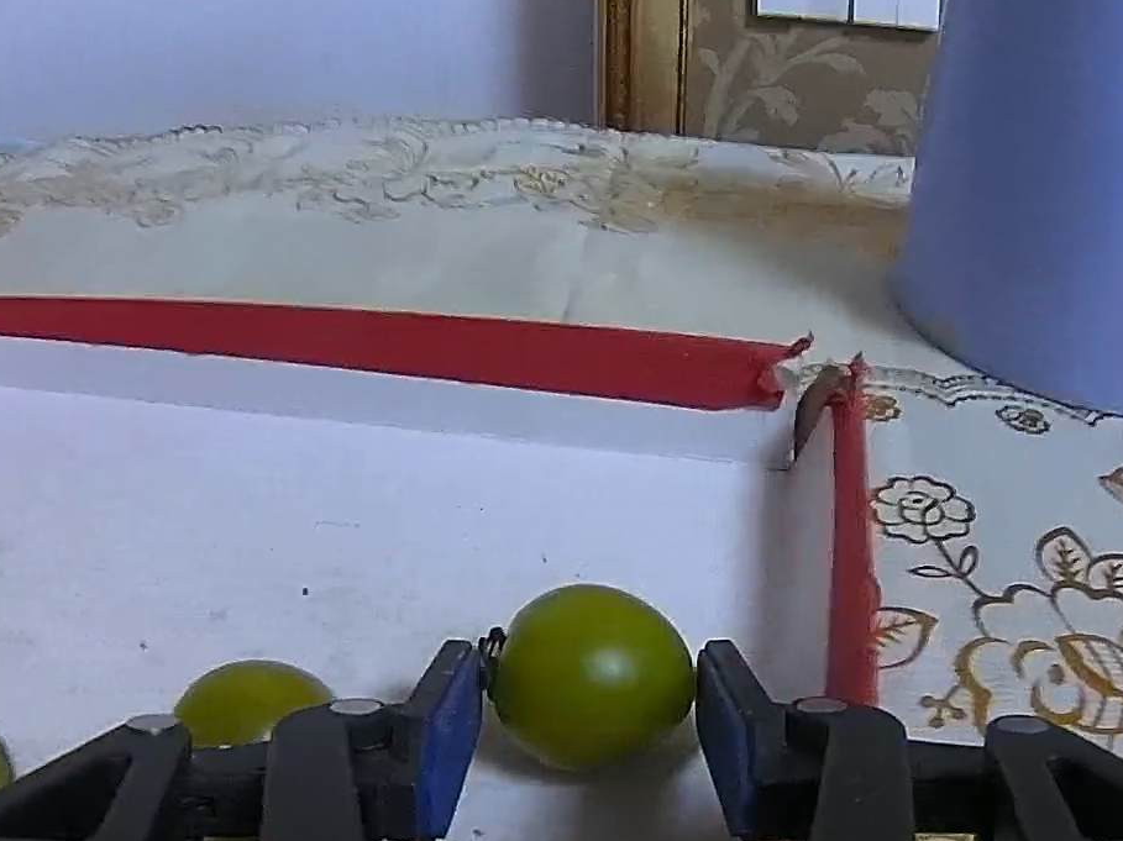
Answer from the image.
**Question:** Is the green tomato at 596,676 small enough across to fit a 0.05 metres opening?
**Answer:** yes

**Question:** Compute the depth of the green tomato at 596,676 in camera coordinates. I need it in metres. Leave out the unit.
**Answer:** 0.131

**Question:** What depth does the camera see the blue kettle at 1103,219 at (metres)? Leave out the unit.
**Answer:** 0.250

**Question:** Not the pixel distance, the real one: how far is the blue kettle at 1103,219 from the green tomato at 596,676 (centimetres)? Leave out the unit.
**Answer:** 22.4

